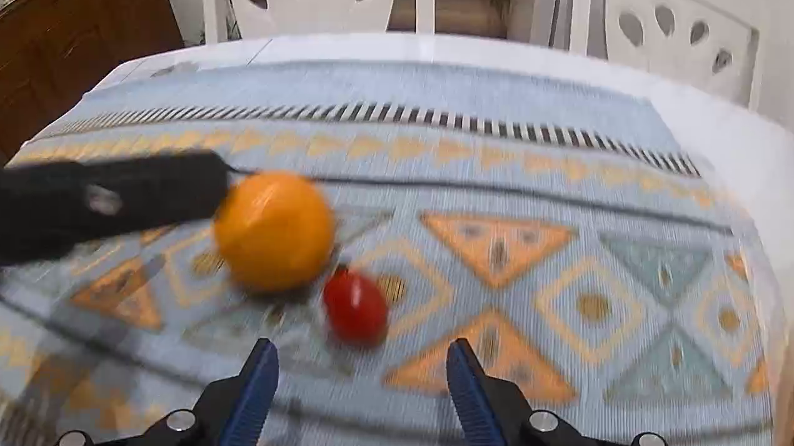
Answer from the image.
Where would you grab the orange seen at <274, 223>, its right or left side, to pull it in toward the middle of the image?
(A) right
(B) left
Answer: A
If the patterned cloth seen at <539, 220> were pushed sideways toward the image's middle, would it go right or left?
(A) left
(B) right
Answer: A
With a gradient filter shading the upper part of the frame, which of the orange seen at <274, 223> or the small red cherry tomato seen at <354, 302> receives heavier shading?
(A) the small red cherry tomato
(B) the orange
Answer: B
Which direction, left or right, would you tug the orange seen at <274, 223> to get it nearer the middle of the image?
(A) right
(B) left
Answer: A
